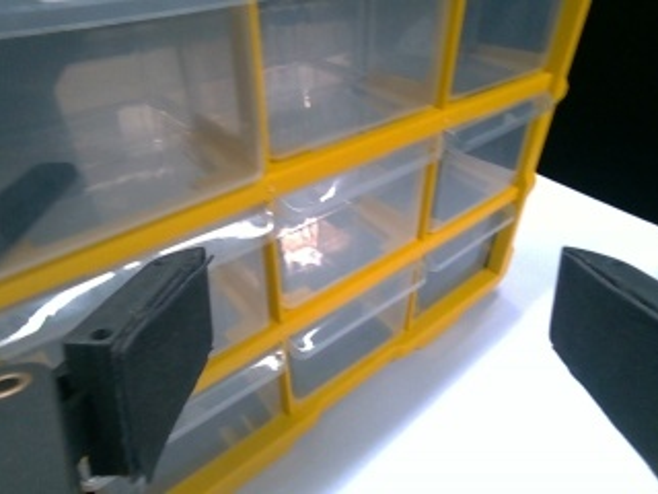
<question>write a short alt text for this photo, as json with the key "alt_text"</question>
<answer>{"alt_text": "a yellow-framed organiser with clear drawers on a white surface, seen between dark gripper fingers"}</answer>
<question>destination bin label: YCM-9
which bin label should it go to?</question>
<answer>it should go to the bin labelled YCM-9.</answer>
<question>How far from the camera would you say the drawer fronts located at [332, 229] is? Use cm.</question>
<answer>24.7 centimeters</answer>
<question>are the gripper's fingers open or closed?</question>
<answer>open, spread apart</answer>
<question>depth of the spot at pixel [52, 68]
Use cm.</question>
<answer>12.4 centimeters</answer>
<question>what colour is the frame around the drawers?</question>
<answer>the frame is yellow.</answer>
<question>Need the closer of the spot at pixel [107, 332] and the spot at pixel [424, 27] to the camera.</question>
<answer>the spot at pixel [107, 332]</answer>
